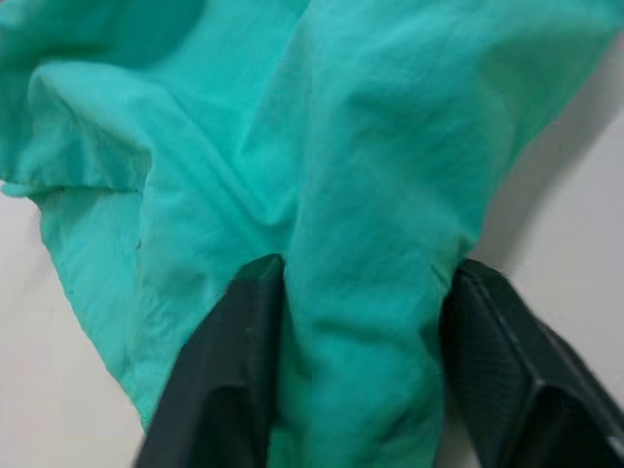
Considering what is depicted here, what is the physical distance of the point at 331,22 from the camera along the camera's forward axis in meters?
0.073

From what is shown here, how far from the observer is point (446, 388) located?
79mm

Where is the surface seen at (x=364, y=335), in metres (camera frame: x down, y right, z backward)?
(0.019, 0.009, -0.069)

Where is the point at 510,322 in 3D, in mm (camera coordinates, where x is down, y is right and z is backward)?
(15, 33, -63)

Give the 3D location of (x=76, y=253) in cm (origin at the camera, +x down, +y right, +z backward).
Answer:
(0.9, -9.7, -15.7)

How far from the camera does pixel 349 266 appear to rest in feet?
0.229

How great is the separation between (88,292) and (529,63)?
0.159m

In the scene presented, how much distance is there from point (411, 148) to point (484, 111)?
1.4cm

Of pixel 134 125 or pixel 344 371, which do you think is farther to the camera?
pixel 134 125

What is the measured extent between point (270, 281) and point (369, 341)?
0.021m

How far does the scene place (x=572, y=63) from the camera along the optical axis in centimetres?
7.4

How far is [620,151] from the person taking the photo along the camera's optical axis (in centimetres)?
8.4

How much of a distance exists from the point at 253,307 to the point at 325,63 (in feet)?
0.154

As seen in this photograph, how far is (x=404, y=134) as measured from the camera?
67 mm

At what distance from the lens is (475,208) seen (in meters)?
0.073

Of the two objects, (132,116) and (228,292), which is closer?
(228,292)

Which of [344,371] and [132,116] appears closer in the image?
[344,371]

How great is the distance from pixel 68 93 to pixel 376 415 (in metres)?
0.136

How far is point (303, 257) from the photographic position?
0.073 m

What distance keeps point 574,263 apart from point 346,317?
0.054 metres

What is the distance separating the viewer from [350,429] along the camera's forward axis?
0.068 meters
